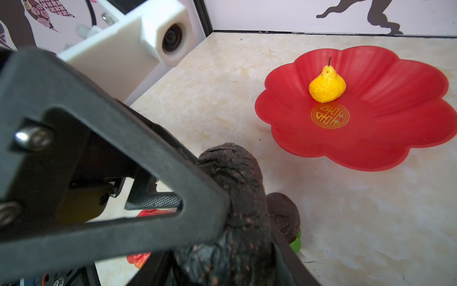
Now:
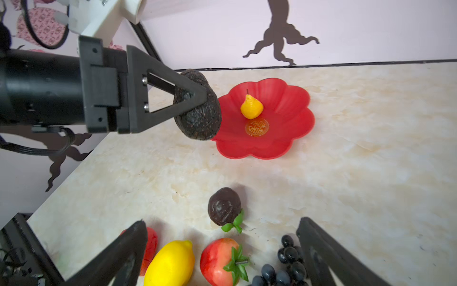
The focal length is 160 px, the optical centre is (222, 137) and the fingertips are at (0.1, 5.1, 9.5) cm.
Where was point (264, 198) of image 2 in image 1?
[333, 221]
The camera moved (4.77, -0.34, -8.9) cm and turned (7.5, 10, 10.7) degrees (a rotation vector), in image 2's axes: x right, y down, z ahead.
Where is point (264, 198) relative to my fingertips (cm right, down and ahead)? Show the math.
Match in image 1: (333, 221)
Lens distortion: small
Corrected for the turn = (333, 221) rotated by (-7.5, -10, -10.7) degrees = (316, 219)
Disparity in x = 316 − 264 = 52 px
Pixels from centre = 316 − 222 = 94 px
Depth = (focal length × move right − pixels from centre × move ahead) ÷ disparity = (160 × 4.77 − 94 × (-8.9)) ÷ 52 = (763.2 − (-836.6)) ÷ 52 = 1599.8 ÷ 52 = 30.8 cm
Right of the camera ≈ 8.0 cm
Down from the camera ≈ 10.9 cm
Offset = (right, down, depth) − fingertips = (8.0, 10.9, 30.8) − (0.1, 5.1, 9.5) = (7.9, 5.8, 21.3) cm
Would the fingertips close on that exact spot? no
